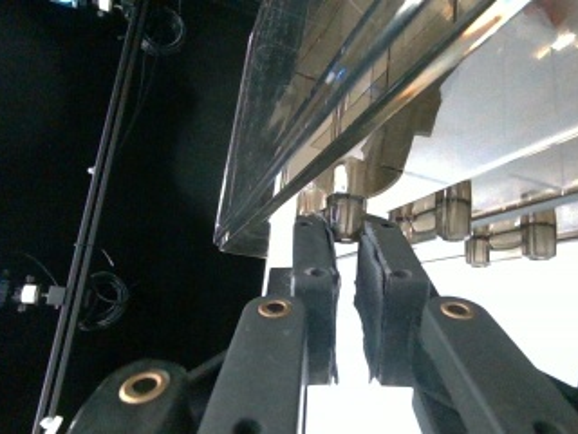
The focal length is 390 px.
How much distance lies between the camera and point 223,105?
1.317 metres

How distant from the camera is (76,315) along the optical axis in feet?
3.354

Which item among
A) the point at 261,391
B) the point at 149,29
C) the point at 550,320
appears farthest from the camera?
the point at 149,29

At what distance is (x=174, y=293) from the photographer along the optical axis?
1.175 metres

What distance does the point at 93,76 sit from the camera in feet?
3.887

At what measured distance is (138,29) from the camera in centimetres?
123.7

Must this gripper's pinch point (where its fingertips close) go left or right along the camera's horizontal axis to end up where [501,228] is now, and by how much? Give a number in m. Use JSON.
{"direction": "right", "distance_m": 0.052}

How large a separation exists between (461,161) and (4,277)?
1220 millimetres

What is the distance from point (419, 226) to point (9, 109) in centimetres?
130.0

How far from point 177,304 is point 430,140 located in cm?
119.3

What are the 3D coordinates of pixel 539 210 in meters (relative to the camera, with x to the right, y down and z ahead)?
(0.061, -0.002, 0.093)

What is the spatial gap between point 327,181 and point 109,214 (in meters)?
1.172

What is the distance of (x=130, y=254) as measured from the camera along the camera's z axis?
1146mm

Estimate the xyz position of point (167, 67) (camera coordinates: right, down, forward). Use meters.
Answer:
(-0.396, -0.486, 1.290)

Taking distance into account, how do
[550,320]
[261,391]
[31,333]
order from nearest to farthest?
1. [261,391]
2. [550,320]
3. [31,333]

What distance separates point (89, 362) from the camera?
1.068 metres

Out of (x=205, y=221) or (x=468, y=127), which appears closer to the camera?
(x=468, y=127)

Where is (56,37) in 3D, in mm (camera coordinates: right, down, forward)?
(-684, -531, 1177)

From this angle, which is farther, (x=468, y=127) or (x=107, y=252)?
(x=107, y=252)

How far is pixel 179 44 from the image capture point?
1.308 metres

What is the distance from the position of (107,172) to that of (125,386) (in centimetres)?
118.3

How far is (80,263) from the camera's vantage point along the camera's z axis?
1058mm

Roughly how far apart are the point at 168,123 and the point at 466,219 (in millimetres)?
1269

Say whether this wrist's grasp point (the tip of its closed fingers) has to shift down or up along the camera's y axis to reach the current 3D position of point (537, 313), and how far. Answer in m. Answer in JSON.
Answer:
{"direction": "down", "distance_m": 0.028}

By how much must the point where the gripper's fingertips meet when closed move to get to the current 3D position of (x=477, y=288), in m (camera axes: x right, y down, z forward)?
(0.069, 0.025, 0.056)

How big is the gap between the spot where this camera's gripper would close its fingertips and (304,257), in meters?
0.033
